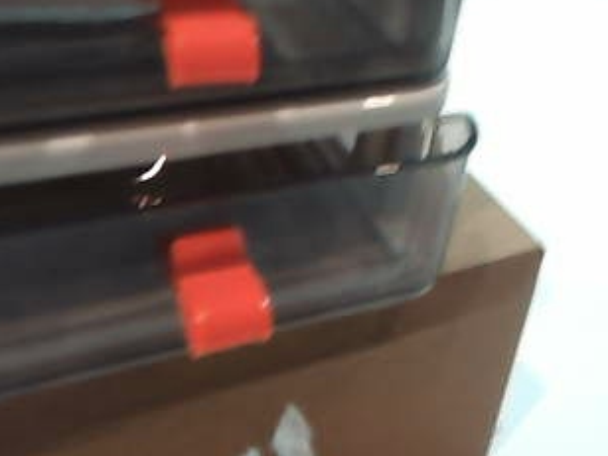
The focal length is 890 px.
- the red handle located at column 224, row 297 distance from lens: 18.7 cm
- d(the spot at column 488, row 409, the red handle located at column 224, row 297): 13.3 cm
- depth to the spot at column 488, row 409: 28.7 cm
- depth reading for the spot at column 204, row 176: 20.0 cm
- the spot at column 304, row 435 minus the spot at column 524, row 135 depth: -23.9 cm
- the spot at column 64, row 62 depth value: 17.4 cm
